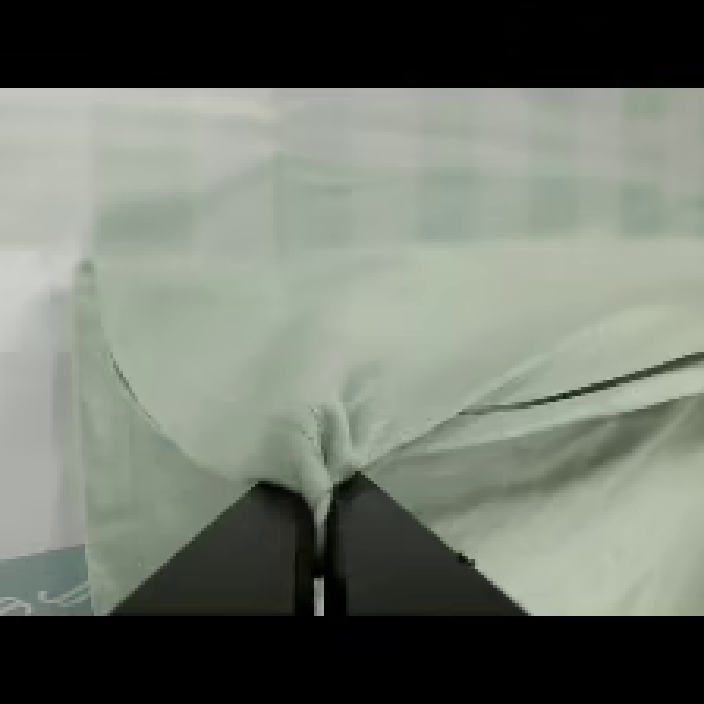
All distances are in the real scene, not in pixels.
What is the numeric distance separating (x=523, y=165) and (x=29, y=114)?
0.804 ft

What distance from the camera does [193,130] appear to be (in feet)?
0.980

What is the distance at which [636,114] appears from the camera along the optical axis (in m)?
0.440

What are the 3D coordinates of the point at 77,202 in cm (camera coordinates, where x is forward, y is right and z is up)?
(27.7, -9.2, 5.9)

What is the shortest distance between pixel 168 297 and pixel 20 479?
8.7cm

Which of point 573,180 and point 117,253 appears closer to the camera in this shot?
point 117,253

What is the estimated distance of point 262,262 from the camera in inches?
12.60

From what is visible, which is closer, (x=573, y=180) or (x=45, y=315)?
(x=45, y=315)

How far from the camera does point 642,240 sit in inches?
17.90

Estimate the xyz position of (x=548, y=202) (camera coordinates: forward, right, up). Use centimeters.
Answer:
(40.8, 11.9, 8.8)

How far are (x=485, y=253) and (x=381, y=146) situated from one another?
3.19 inches

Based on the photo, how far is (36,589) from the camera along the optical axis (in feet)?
0.920

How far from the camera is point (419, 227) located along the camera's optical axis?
1.190 feet

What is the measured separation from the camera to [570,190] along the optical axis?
0.416m

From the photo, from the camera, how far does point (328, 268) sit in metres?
0.337

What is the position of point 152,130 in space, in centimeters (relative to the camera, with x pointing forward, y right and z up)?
(29.0, -6.7, 9.0)

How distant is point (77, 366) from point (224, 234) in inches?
3.14

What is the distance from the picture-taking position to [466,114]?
1.220ft

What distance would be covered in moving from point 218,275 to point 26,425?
95 mm

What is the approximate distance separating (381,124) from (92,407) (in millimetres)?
181

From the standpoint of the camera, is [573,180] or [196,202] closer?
[196,202]
